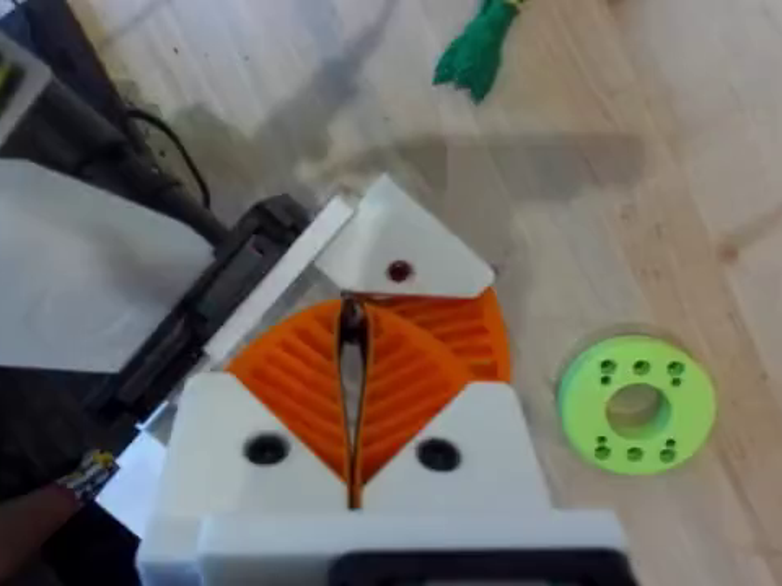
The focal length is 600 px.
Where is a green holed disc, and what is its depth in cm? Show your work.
Pixel: (637, 391)
Opposite edges: (559, 405), (714, 405)
Size in pixels = 714 - 559 = 155 px
True size ≈ 9.0 cm
Depth = focal length * true size / size in pixels = 600 * 9.0 / 155 = 34.8 cm
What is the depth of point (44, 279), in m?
0.16
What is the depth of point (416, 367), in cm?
14.5
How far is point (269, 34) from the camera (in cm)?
37.3
